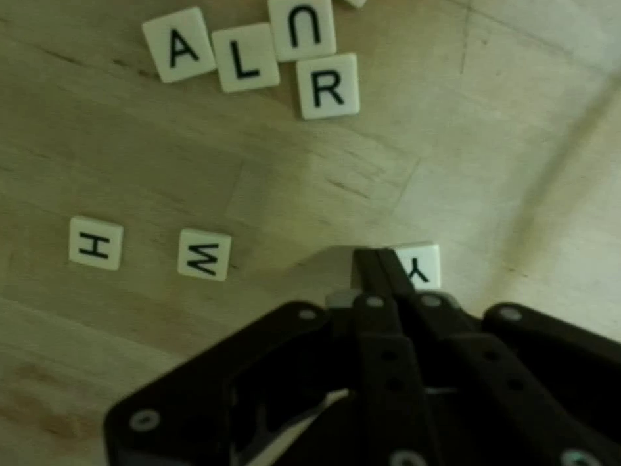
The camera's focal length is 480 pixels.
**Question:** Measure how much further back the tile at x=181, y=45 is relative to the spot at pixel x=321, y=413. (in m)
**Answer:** 0.055 m

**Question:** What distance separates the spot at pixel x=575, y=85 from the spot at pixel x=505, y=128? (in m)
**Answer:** 0.023 m

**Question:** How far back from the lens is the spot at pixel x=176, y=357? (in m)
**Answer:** 0.204 m

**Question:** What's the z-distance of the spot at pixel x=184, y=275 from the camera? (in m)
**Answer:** 0.187 m

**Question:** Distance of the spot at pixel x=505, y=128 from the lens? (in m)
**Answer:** 0.162 m

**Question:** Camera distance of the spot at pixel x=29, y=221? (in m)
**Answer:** 0.177 m

